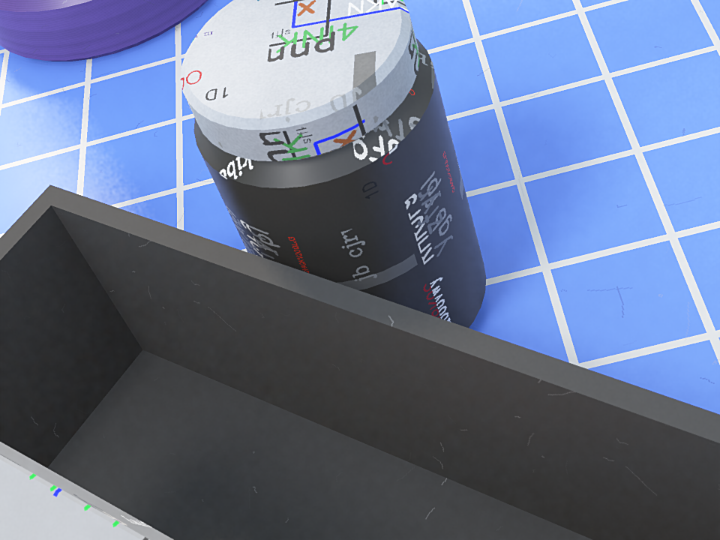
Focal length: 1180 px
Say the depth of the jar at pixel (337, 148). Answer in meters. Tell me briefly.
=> 0.299 metres from the camera.
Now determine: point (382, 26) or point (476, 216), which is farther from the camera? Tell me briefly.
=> That's point (476, 216).
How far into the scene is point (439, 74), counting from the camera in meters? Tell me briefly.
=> It's roughly 0.460 metres from the lens.
